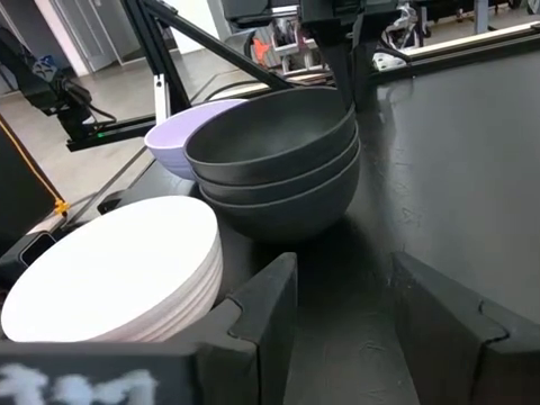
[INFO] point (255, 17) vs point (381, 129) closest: point (255, 17)
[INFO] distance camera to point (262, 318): 6.5 centimetres
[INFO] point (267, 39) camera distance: 263.8 centimetres
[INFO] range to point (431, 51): 68.1 centimetres
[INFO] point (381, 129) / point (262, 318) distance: 45.5 centimetres
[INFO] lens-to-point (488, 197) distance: 30.8 centimetres
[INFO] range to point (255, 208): 27.5 centimetres
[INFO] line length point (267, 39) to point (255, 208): 263.8 centimetres
